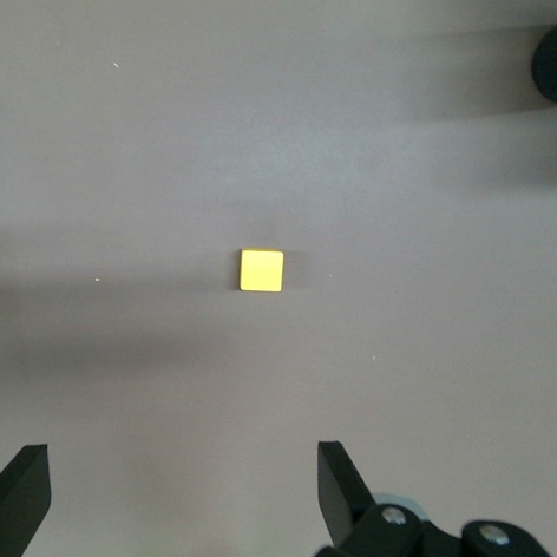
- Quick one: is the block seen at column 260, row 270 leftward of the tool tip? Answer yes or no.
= No
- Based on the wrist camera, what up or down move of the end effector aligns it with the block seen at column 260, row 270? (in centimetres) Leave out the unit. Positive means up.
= 3.1
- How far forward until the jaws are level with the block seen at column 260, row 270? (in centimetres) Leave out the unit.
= 40.2
